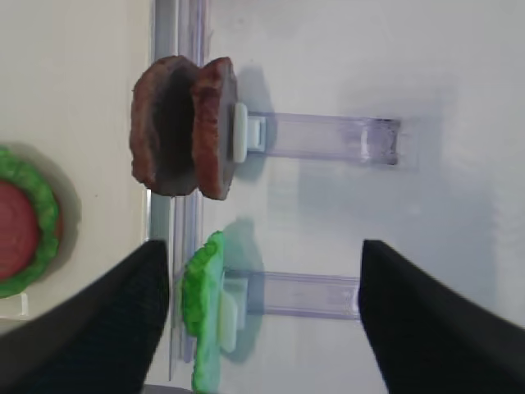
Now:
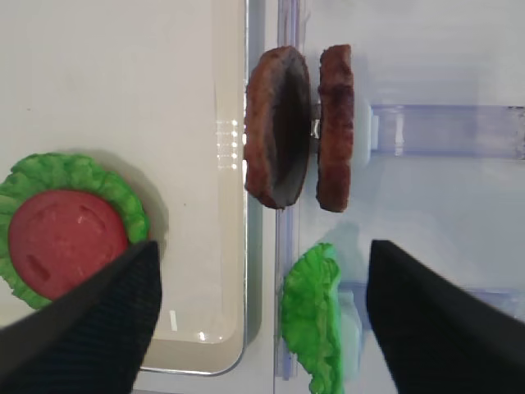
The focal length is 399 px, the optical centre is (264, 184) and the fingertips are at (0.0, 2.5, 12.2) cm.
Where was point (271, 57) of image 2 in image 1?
[158, 63]
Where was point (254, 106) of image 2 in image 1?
[137, 102]
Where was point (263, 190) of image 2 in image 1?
[146, 176]
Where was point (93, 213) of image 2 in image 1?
[6, 200]
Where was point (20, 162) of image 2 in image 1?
out of view
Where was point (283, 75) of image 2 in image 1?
[167, 79]
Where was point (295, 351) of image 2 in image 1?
[195, 335]
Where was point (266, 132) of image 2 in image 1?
[147, 125]
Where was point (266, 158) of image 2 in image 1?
[147, 148]
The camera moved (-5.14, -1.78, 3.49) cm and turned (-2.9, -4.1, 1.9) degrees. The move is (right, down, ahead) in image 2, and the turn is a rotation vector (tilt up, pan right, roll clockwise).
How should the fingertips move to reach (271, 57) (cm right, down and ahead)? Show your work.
Match in image 1: (158, 63)
Lens distortion: small
Corrected for the turn = (158, 63) rotated by (2.9, 4.1, -1.9) degrees = (182, 46)
Parallax in x = 182 − 271 = -89 px
Pixels from centre = 182 − 264 = -82 px
Depth = (focal length × move right − pixels from centre × move ahead) / parallax = (399 × (-5.14) − (-82) × 3.49) / (-89) = (-2050.86 − (-286.18)) / (-89) = -1764.68 / (-89) = 19.8 cm
Right of the camera = (x − centre x) × depth / focal length = (271 − 264) × 19.8 / 399 = 0.3 cm
Down from the camera = (y − centre y) × depth / focal length = (57 − 184) × 19.8 / 399 = -6.3 cm
Offset = (right, down, depth) − fingertips = (0.3, -6.3, 19.8) − (0.0, 2.5, 12.2) = (0.3, -8.8, 7.6) cm
Would the fingertips close on that exact spot? no
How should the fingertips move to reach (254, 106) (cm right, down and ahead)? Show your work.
Match in image 1: (137, 102)
Lens distortion: small
Corrected for the turn = (137, 102) rotated by (2.9, 4.1, -1.9) degrees = (164, 86)
Parallax in x = 164 − 254 = -90 px
Pixels from centre = 164 − 264 = -100 px
Depth = (focal length × move right − pixels from centre × move ahead) / parallax = (399 × (-5.14) − (-100) × 3.49) / (-90) = (-2050.86 − (-349)) / (-90) = -1701.86 / (-90) = 18.9 cm
Right of the camera = (x − centre x) × depth / focal length = (254 − 264) × 18.9 / 399 = -0.5 cm
Down from the camera = (y − centre y) × depth / focal length = (106 − 184) × 18.9 / 399 = -3.7 cm
Offset = (right, down, depth) − fingertips = (-0.5, -3.7, 18.9) − (0.0, 2.5, 12.2) = (-0.5, -6.2, 6.7) cm
Would the fingertips close on that exact spot? no
